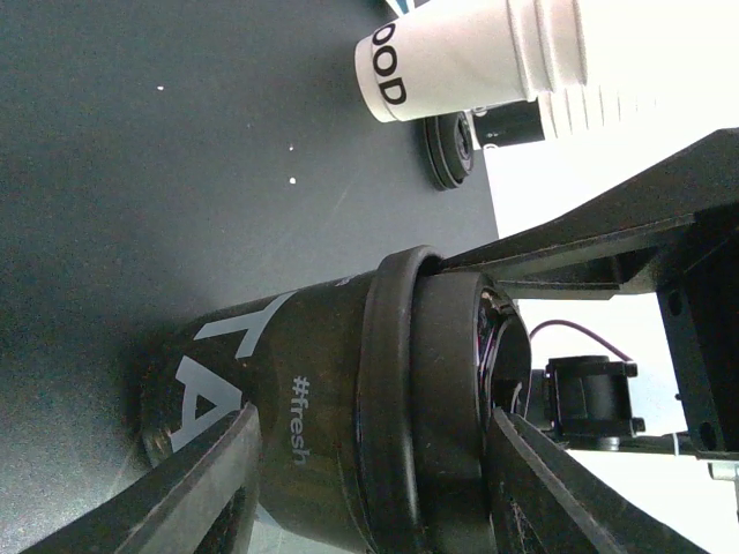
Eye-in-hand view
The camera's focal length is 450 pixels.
**Question:** Tell me whether the cream-white paper cup at <445, 64> is closer to the camera than point <84, 299>. Write 1 for yes and 0 for no.
**Answer:** 0

**Question:** Tell me whether point <54, 464> is closer to the camera than point <373, 206>. Write 1 for yes and 0 for no.
**Answer:** 1

**Question:** Tell me whether point <97, 439> is closer to the camera than point <374, 336>. Write 1 for yes and 0 for no.
**Answer:** 0

